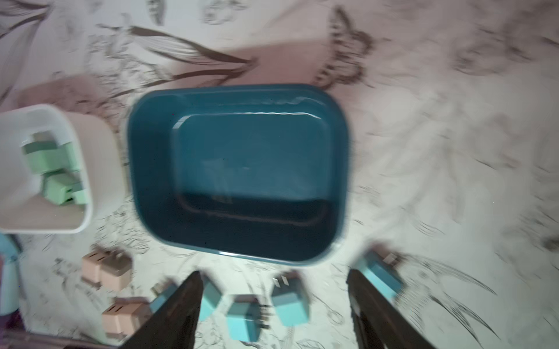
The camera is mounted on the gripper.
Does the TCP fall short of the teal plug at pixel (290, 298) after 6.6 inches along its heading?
no
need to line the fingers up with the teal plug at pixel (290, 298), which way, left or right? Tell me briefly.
To line up with the teal plug at pixel (290, 298), the gripper must shift right.
